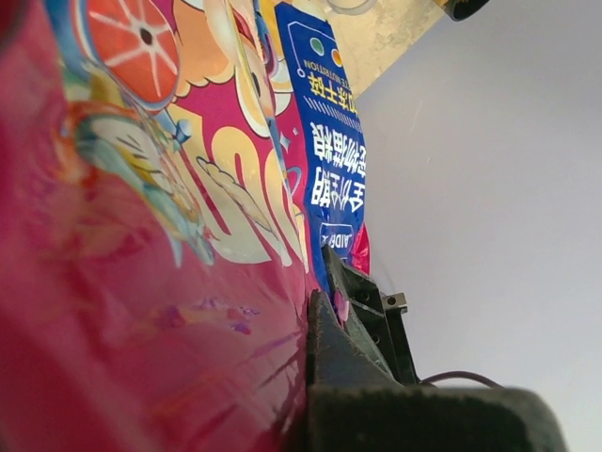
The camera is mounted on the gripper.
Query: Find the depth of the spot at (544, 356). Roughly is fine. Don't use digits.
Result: Six hundred forty-one millimetres
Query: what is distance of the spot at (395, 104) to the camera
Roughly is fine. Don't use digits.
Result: Seven hundred thirty-three millimetres
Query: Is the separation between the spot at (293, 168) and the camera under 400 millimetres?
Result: Yes
